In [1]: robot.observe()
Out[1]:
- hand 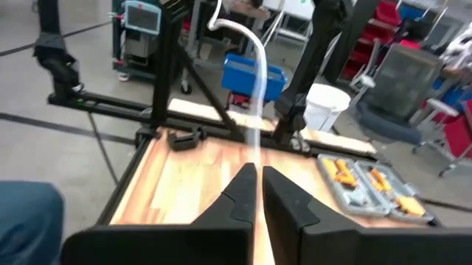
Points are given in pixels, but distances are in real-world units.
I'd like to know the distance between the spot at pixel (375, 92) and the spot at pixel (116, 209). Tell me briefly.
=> Straight line: 2.40m.
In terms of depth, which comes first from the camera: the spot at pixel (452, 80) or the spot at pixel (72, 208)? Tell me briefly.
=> The spot at pixel (72, 208).
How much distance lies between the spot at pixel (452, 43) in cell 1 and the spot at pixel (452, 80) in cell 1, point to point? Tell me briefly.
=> Straight line: 0.42m.
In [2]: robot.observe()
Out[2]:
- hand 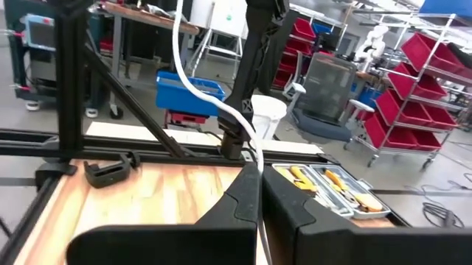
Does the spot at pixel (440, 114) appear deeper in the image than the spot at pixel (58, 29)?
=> yep
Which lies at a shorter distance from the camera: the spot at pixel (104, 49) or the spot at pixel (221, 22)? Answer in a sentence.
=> The spot at pixel (104, 49) sits closer.
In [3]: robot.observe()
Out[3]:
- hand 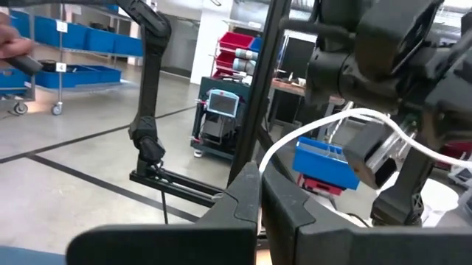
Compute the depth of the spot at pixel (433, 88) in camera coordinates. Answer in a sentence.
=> The depth is 0.17m.
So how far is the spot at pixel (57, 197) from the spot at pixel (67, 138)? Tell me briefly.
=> Straight line: 1.07m.
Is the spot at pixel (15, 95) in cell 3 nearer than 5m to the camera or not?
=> yep
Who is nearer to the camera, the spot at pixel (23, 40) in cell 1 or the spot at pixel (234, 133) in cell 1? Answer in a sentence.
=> That would be the spot at pixel (234, 133) in cell 1.
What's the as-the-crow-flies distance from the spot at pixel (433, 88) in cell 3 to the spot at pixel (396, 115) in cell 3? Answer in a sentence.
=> That's roughly 0.03m.
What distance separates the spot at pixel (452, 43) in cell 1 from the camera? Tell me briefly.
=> About 2.63m from the camera.
